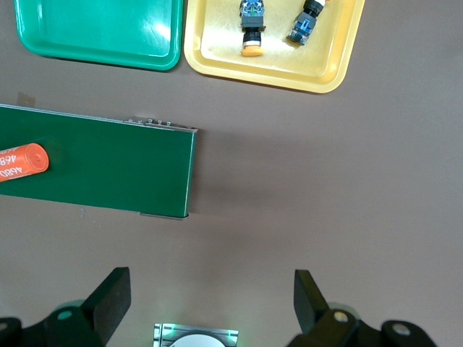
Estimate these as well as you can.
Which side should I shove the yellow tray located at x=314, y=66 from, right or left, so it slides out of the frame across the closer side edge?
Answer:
Left
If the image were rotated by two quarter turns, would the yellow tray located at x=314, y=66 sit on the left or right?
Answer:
Left
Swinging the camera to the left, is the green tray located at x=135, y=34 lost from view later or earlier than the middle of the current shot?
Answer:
Later
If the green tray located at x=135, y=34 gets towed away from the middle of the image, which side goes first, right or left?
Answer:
Left
